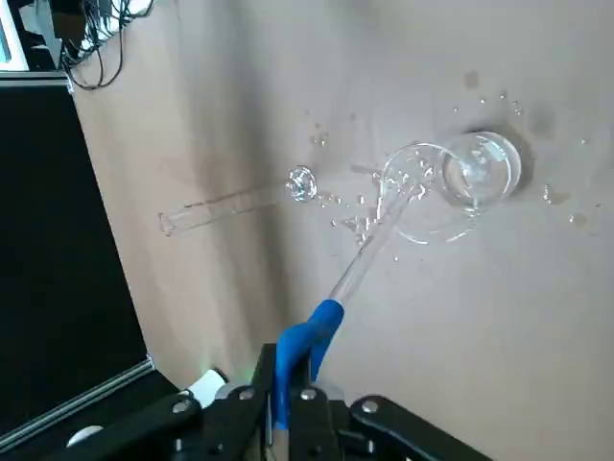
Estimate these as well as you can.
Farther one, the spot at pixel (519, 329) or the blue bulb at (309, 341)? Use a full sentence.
Of the spot at pixel (519, 329) and the blue bulb at (309, 341), the more remote from the camera is the spot at pixel (519, 329).
